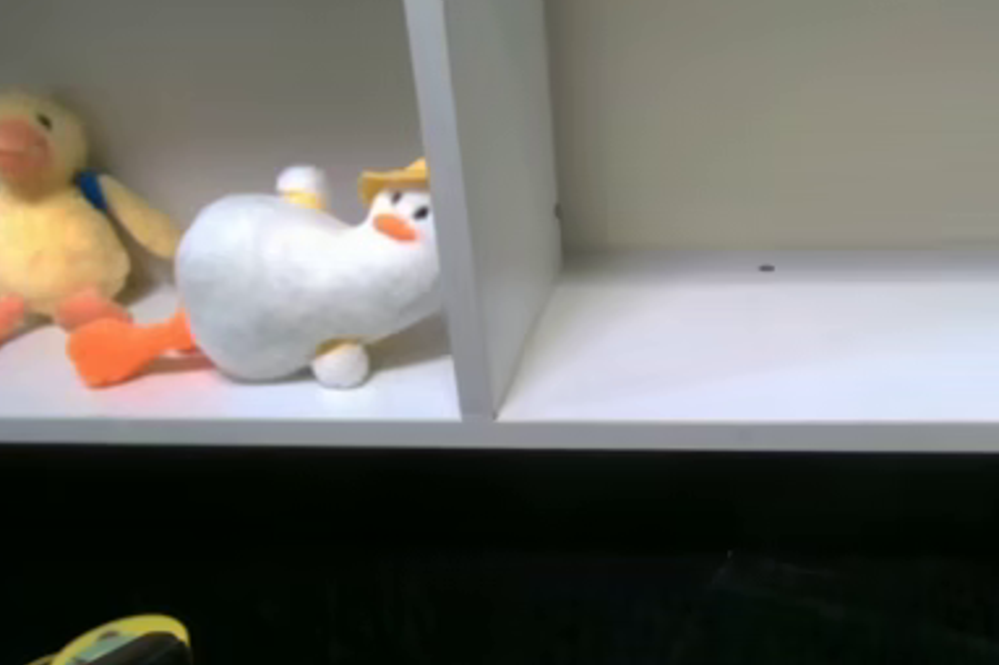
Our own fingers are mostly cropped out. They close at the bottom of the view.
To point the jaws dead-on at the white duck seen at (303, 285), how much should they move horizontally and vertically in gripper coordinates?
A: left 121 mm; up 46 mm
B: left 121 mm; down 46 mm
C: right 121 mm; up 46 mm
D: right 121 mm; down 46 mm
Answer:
B
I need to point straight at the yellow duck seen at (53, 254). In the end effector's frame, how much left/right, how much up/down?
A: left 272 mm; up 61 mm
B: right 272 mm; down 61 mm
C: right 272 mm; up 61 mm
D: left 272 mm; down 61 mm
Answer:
D
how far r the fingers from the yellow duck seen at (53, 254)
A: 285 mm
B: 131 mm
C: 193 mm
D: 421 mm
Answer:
D
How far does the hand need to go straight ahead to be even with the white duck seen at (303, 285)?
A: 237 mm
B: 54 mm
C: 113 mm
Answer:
A
